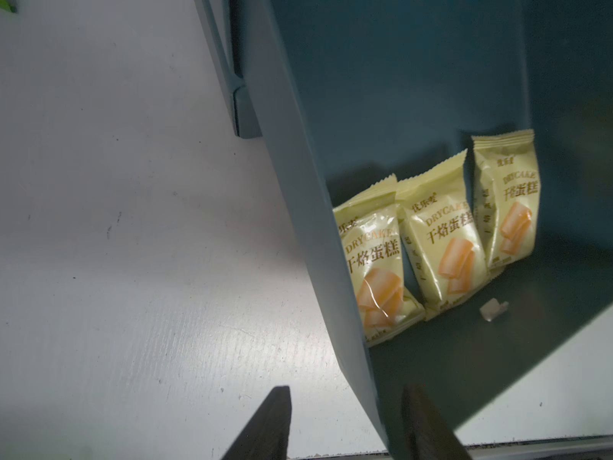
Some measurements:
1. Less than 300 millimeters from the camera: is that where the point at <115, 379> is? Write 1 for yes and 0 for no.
1
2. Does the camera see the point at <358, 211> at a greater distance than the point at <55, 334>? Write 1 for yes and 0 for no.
0
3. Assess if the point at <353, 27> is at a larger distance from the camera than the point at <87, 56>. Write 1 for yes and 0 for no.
0
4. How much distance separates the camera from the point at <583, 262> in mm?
approx. 157 millimeters
